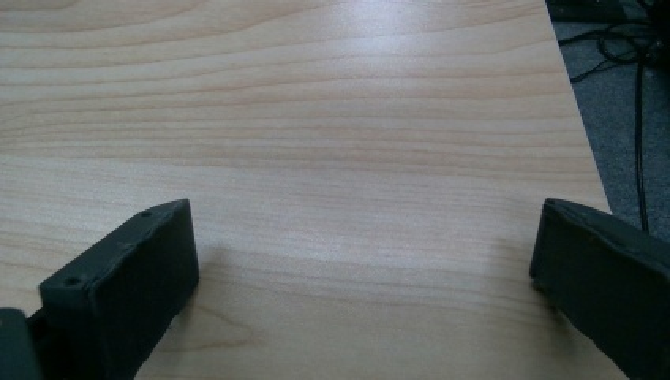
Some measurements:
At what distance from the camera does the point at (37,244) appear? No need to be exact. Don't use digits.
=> four inches
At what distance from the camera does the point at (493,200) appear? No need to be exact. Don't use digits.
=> four inches
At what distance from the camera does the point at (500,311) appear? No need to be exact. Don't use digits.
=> four inches
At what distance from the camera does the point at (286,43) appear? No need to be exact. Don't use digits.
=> six inches
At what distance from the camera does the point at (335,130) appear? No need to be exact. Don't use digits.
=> five inches
